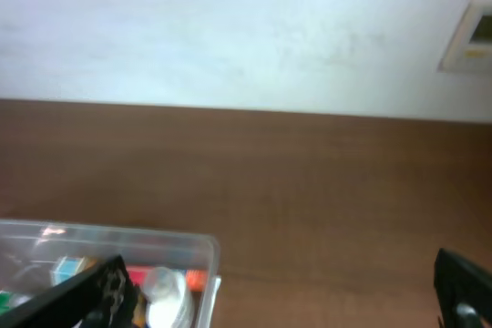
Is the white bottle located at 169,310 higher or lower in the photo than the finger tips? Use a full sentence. In the photo, the white bottle located at 169,310 appears lower than the finger tips.
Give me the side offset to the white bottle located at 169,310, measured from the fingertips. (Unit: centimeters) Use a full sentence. The off-center distance of the white bottle located at 169,310 from the gripper centerline is 10.1 centimeters left.
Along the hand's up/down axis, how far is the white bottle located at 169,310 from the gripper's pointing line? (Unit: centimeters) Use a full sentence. The gripper's vertical error to the white bottle located at 169,310, expressed in its own frame, is 18.5 centimeters down.
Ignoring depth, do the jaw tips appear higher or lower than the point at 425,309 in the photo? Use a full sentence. The jaw tips are higher in the photo.
